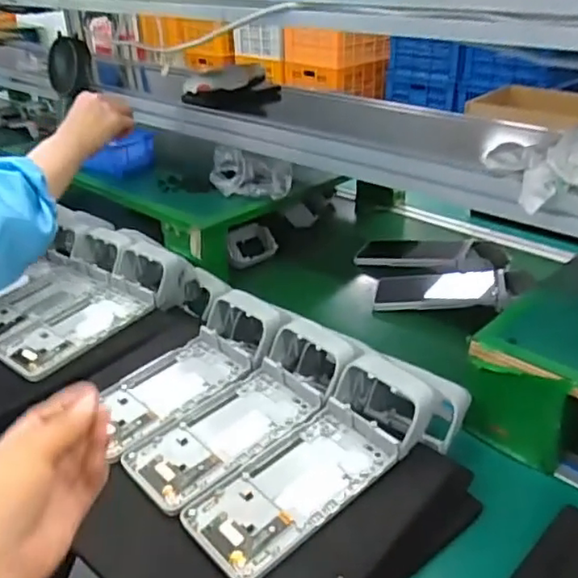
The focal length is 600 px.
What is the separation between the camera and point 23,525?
0.301m

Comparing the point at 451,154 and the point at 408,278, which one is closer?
the point at 408,278

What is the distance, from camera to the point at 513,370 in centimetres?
53.4

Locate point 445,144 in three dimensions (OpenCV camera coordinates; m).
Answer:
(0.280, -0.258, 1.081)

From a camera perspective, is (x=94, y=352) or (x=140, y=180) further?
(x=140, y=180)

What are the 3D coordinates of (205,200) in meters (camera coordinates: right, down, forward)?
(-0.129, -0.136, 0.928)

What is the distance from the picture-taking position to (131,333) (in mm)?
667

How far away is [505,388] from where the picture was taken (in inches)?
21.41

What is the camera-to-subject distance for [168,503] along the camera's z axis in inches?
18.24

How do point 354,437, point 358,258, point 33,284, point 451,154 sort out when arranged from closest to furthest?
1. point 354,437
2. point 33,284
3. point 358,258
4. point 451,154

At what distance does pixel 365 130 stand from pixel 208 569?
34.24 inches

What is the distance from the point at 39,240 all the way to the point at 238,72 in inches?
17.32

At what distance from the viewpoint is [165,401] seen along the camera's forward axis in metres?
0.564

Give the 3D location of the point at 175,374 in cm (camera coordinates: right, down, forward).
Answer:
(-11.3, 8.5, 59.9)

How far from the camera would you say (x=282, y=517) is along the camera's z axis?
17.43 inches

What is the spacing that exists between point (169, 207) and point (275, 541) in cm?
59.9

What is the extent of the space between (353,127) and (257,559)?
2.801ft

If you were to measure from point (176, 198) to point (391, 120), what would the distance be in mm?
429

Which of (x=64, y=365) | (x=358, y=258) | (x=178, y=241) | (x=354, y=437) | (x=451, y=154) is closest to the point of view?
(x=354, y=437)

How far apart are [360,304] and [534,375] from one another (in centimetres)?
35.2

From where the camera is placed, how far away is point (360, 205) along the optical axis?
47.43 inches

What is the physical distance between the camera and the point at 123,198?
94.7cm

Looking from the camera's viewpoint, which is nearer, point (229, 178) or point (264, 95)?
point (229, 178)
